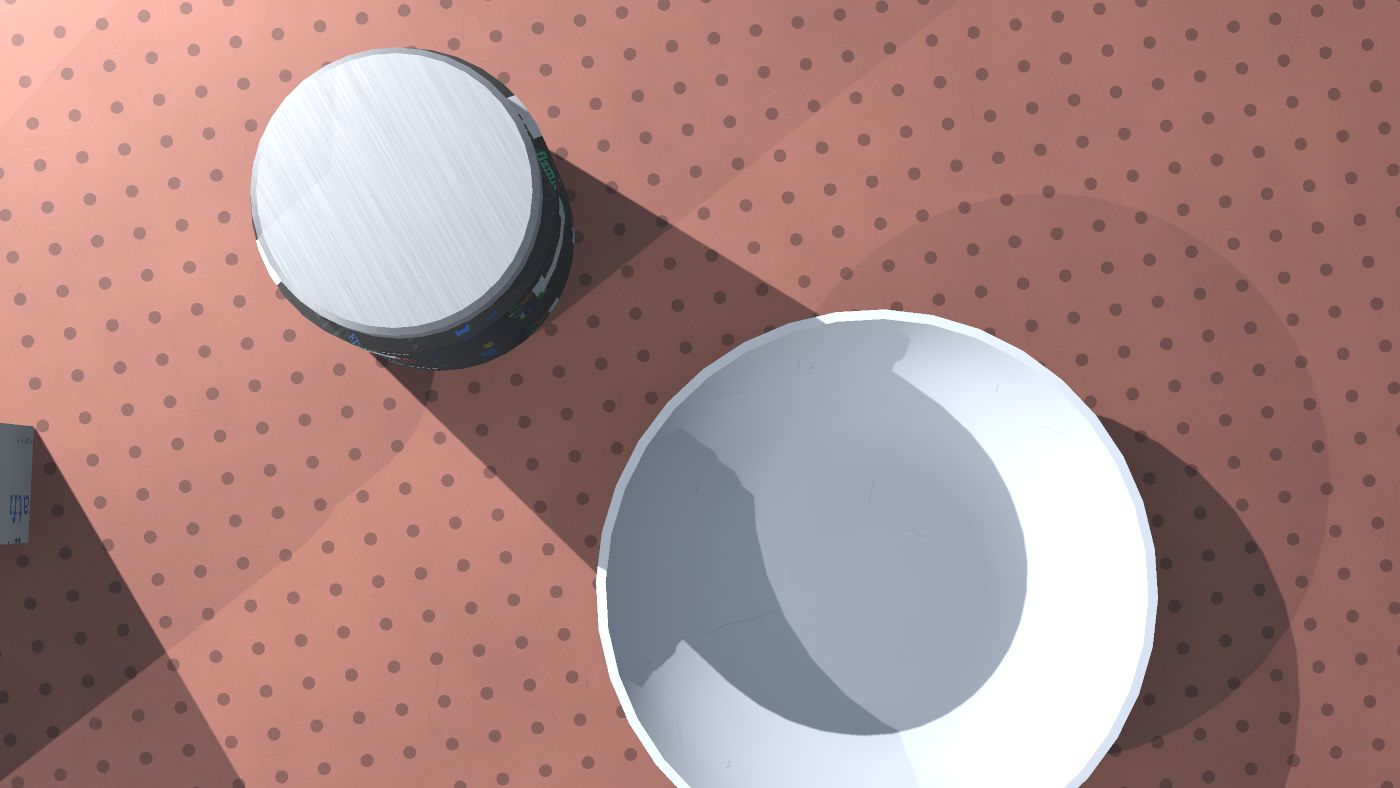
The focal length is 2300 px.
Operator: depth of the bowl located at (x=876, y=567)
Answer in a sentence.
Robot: The estimated depth of the bowl located at (x=876, y=567) from the camera is 74.0 centimeters.
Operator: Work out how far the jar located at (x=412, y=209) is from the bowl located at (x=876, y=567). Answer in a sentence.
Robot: The straight-line distance between the jar located at (x=412, y=209) and the bowl located at (x=876, y=567) is 20.6 centimeters.
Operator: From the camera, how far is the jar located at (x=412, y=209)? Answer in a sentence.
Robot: The z-distance from the camera to the jar located at (x=412, y=209) is 62.8 centimeters.
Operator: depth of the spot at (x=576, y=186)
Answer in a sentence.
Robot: The depth of the spot at (x=576, y=186) is 75.0 centimeters.
